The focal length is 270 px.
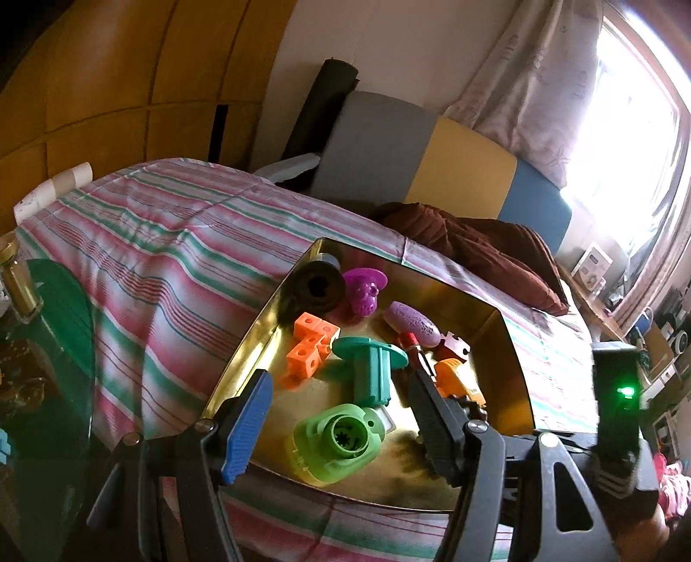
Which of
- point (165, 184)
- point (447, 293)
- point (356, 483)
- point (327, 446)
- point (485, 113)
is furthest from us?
point (485, 113)

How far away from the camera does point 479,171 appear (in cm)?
85.2

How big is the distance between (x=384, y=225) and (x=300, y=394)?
464mm

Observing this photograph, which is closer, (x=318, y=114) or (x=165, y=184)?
(x=165, y=184)

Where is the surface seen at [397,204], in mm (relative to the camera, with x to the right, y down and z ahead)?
(185, -309, 793)

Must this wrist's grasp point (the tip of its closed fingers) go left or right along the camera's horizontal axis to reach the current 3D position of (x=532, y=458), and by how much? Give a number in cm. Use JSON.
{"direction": "right", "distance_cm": 6.4}

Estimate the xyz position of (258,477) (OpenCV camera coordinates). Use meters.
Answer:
(-0.059, 0.128, 0.157)

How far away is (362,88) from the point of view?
945 mm

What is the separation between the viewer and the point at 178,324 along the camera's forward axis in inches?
9.08

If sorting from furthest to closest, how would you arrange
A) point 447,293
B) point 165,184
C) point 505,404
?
point 165,184, point 447,293, point 505,404

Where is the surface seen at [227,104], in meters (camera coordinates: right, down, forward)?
(-0.489, -0.856, 0.847)

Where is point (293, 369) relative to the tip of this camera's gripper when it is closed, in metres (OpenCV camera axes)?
(-0.039, 0.022, 0.086)

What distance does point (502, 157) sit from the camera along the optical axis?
0.811 m

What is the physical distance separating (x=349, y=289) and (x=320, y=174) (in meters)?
0.867

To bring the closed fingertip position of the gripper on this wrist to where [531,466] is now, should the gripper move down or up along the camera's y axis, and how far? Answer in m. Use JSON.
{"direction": "down", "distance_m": 0.019}

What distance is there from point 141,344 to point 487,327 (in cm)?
42.2

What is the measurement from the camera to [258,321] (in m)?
0.204

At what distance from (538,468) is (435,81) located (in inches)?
55.21

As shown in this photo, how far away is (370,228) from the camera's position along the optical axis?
51.9 centimetres

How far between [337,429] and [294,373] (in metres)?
0.067

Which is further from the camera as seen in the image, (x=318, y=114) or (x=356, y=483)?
(x=318, y=114)

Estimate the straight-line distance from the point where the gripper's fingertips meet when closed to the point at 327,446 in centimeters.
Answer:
6.2

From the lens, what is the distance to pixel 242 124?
3.423ft

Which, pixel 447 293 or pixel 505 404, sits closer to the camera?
pixel 505 404

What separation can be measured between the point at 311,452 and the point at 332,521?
64mm

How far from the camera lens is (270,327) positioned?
25.2 cm

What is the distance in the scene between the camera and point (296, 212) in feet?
1.578
